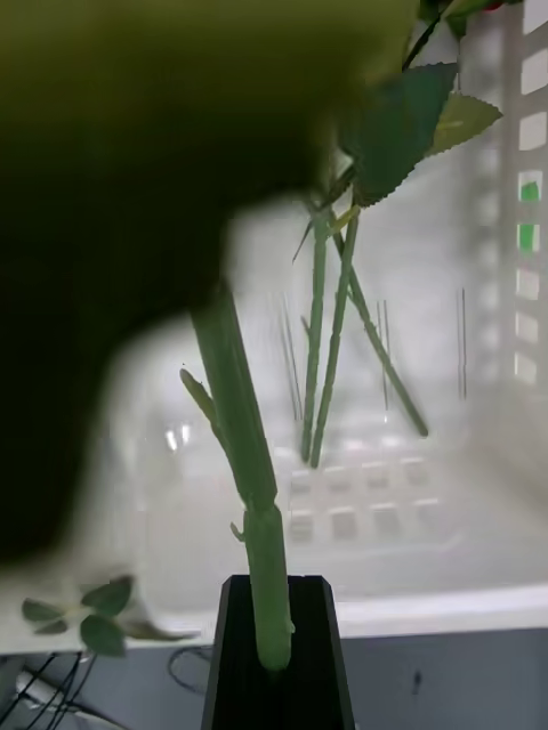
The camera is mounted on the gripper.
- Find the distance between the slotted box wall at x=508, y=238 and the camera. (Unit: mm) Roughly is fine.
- 254 mm.
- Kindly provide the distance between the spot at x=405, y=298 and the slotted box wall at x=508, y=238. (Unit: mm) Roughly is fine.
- 65 mm.
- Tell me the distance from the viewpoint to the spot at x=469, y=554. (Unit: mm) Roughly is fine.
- 228 mm.
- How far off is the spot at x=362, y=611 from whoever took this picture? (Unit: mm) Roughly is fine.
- 215 mm.
